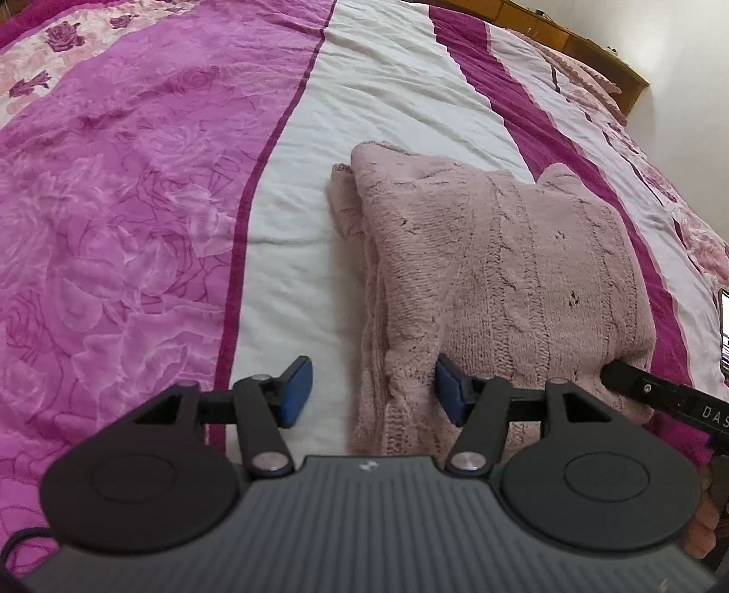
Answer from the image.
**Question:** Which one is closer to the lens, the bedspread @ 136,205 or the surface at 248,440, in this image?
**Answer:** The surface at 248,440.

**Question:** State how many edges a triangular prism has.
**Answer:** A triangular prism has nine edges.

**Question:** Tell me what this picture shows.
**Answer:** A folded, dusty-pink knitted item stands on a bed with a purple and white floral bedspread, with a black two-fingered gripper in the foreground and part of another gripper and a hand at the right.

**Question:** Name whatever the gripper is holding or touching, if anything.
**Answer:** A pinkish knitted fabric item.

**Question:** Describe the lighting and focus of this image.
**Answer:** The scene is evenly and softly lit, and the fabric's texture is in fairly clear focus.

